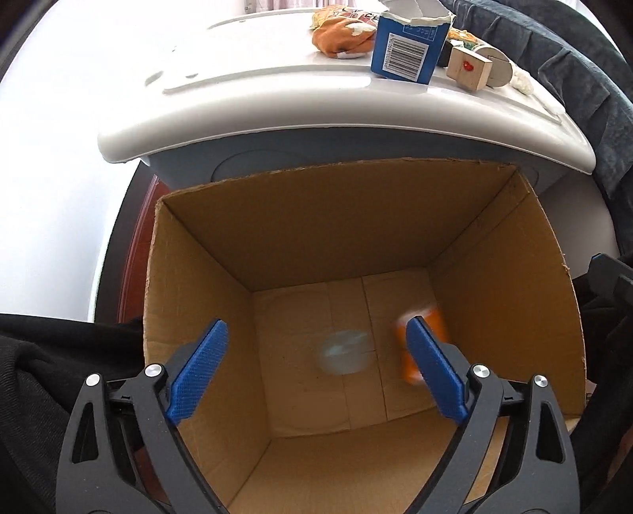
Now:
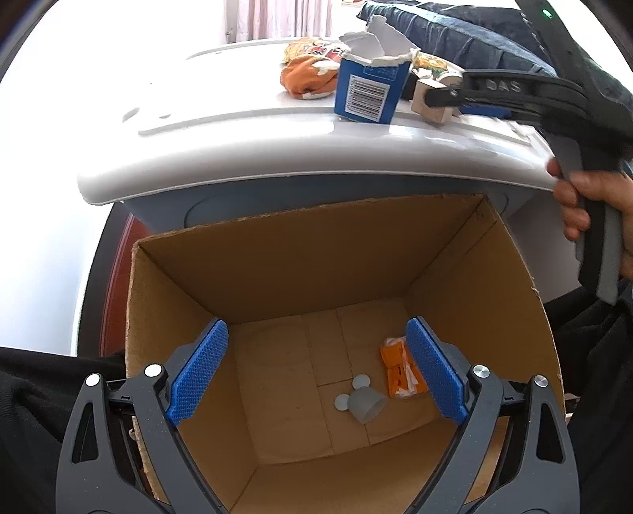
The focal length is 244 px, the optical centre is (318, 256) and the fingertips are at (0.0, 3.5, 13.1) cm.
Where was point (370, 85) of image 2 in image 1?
[409, 44]
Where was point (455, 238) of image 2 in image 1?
[486, 210]
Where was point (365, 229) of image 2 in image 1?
[399, 190]
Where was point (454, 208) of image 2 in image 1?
[488, 176]
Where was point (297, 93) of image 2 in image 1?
[331, 52]
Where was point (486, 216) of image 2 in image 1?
[518, 188]
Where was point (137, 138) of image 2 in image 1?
[161, 97]
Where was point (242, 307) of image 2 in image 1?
[265, 271]
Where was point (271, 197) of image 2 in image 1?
[304, 154]
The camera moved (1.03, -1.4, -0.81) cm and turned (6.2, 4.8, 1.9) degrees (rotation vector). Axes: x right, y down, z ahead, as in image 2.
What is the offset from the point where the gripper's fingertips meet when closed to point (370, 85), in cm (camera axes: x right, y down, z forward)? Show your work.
In image 1: (409, 44)
Lens distortion: too large to triangulate
Depth by eye ≈ 14.0 cm
Right of the camera ≈ 3.7 cm
Down from the camera ≈ -12.3 cm
From the fingertips = (right, down, depth) - fingertips = (3.7, -12.3, 14.0) - (0.0, 3.5, 13.1) = (3.7, -15.8, 0.9) cm
Would the fingertips close on that exact spot? no
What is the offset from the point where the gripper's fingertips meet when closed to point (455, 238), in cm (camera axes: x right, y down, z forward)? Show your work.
In image 1: (486, 210)
Lens distortion: too large to triangulate
Depth by eye ≈ 28.3 cm
Right of the camera ≈ 18.0 cm
Down from the camera ≈ -2.4 cm
From the fingertips = (right, down, depth) - fingertips = (18.0, -2.4, 28.3) - (0.0, 3.5, 13.1) = (18.0, -5.9, 15.2) cm
Would the fingertips close on that exact spot? no
